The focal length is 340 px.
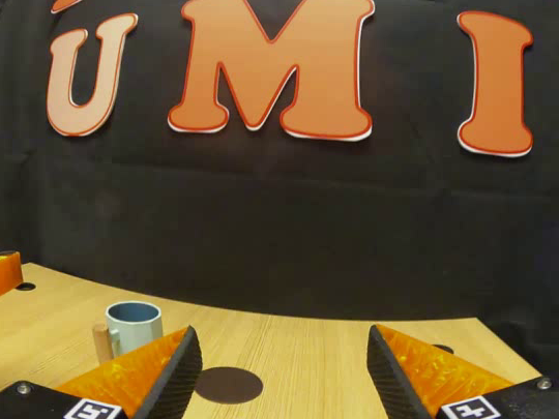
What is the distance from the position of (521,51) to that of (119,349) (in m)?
0.814

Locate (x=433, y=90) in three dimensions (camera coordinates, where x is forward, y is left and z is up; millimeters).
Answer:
(461, -249, 214)

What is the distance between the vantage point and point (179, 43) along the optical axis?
21.11 inches

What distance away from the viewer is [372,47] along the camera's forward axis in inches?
18.41

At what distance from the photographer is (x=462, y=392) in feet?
0.258

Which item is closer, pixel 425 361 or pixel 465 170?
pixel 425 361

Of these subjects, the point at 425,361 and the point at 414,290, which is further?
the point at 414,290

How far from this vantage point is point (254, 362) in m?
0.440

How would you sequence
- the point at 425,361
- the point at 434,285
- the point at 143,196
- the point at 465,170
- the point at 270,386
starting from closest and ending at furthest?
the point at 425,361 → the point at 270,386 → the point at 465,170 → the point at 434,285 → the point at 143,196

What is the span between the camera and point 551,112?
410 mm

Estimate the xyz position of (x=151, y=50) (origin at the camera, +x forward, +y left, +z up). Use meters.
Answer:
(0.550, 0.256, 0.354)

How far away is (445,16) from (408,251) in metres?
0.475

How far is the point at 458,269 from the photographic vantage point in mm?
522

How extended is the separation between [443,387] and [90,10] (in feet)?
3.066

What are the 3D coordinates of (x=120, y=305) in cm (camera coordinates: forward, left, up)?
(40.8, 22.1, -15.5)

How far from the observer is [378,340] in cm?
12.6

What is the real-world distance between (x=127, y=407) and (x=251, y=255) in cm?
51.4

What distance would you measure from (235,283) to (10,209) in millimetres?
675

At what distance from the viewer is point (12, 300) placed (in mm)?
493

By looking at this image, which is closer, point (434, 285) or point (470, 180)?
point (470, 180)

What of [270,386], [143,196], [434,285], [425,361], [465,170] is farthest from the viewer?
[143,196]

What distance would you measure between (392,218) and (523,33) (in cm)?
46.7

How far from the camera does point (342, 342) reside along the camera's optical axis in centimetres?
50.0
